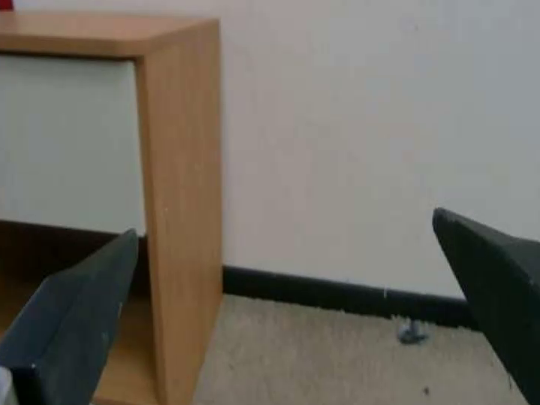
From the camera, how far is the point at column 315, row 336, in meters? Approximately 0.743 m
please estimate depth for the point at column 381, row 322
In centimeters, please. Approximately 79.2 cm
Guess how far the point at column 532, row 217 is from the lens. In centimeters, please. Approximately 79.6 cm
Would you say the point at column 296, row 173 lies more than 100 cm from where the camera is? No
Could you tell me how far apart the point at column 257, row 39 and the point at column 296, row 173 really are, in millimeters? Approximately 228 mm
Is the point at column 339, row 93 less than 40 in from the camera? Yes
